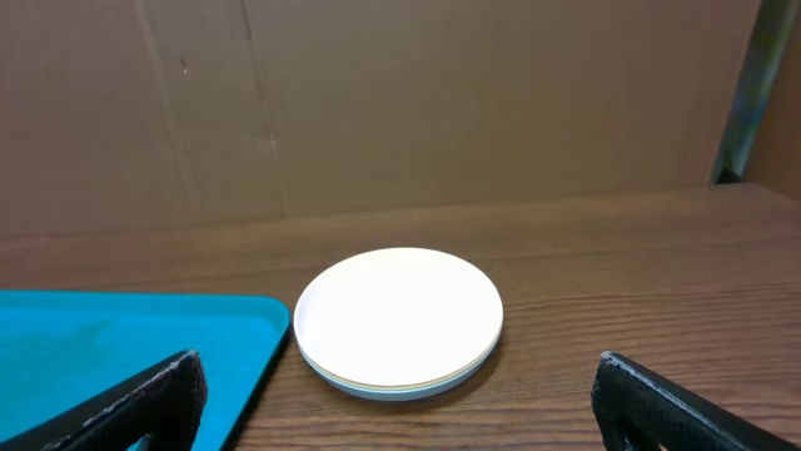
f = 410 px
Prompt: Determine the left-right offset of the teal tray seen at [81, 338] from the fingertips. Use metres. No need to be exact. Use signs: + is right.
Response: -0.32

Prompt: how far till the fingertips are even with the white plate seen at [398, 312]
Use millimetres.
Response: 247

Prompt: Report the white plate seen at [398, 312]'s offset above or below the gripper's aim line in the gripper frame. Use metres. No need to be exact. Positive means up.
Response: -0.17

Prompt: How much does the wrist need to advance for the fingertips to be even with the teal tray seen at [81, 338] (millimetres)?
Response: 244

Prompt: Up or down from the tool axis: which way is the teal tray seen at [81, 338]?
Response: down

